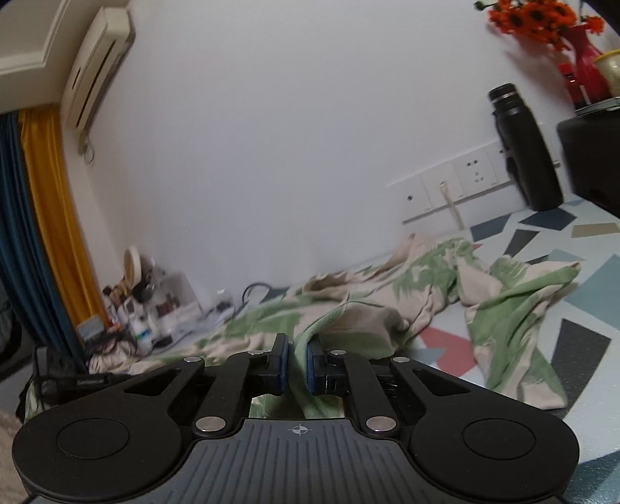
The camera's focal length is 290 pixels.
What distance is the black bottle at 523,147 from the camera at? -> 39 centimeters
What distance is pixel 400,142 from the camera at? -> 61 centimeters
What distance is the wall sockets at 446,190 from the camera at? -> 59 centimeters
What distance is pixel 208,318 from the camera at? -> 107 centimeters
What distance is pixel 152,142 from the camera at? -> 104 centimeters
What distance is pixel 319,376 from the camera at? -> 9 centimeters
